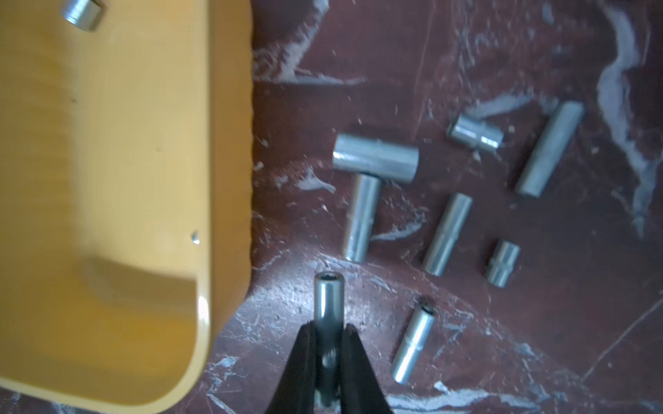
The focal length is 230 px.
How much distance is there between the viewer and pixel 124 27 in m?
0.16

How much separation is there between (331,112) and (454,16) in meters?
0.09

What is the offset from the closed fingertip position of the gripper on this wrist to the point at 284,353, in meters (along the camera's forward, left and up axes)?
(0.074, 0.031, -0.051)

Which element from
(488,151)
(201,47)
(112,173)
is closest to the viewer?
(201,47)

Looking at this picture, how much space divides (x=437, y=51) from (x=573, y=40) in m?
0.07

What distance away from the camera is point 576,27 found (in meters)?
0.12

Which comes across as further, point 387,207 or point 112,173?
point 112,173

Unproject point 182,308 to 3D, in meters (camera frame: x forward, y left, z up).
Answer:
(0.171, 0.105, -0.072)

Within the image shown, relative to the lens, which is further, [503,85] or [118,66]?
[118,66]

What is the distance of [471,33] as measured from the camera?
0.13 meters

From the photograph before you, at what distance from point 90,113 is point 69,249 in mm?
96

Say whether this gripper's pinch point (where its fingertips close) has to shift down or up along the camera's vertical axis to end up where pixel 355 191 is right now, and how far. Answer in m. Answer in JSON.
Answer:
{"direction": "up", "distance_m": 0.057}

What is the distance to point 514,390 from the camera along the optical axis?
146 millimetres

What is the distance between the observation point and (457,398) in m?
0.15

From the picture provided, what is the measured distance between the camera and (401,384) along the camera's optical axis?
157 millimetres

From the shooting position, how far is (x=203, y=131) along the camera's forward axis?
0.300ft

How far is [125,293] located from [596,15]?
34.2 cm

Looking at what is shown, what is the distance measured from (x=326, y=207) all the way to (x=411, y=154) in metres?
0.06

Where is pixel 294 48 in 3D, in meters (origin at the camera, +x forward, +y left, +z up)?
(0.149, 0.020, 0.092)

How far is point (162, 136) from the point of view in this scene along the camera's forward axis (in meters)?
0.16

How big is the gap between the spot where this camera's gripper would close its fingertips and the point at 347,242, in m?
0.06

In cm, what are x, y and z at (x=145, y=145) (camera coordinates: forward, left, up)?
(16.7, 13.0, 3.9)

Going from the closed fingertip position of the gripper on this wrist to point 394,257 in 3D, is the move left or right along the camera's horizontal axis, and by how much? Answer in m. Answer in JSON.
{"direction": "right", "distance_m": 0.044}

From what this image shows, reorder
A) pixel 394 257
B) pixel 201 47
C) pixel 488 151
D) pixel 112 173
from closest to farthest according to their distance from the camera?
pixel 201 47
pixel 488 151
pixel 394 257
pixel 112 173

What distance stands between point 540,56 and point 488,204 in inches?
3.14

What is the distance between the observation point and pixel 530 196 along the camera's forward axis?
0.442ft

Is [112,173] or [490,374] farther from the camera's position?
[112,173]
